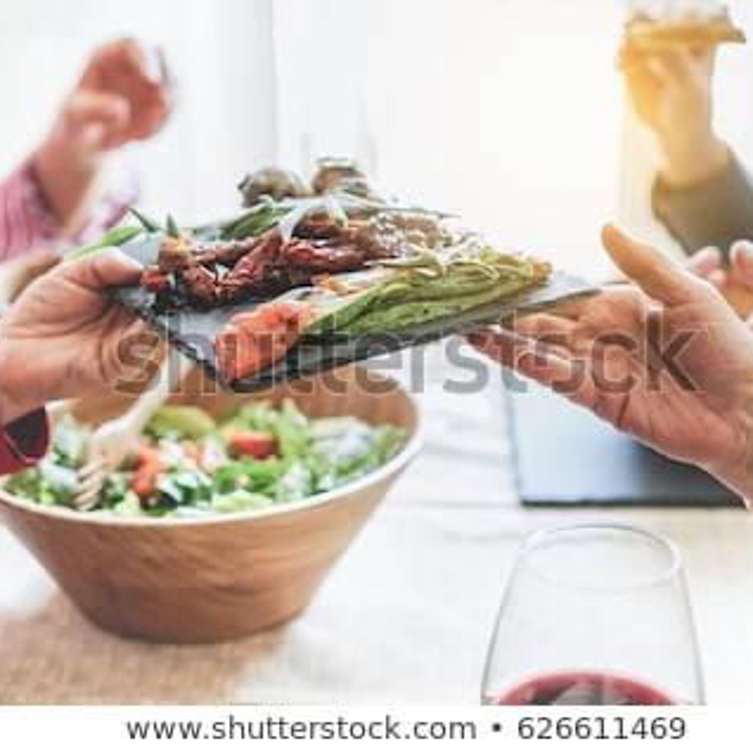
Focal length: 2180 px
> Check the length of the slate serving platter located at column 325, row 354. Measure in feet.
About 0.9 feet.
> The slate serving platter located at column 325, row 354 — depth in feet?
About 4.1 feet.
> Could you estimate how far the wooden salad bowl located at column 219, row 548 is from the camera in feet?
About 4.6 feet.
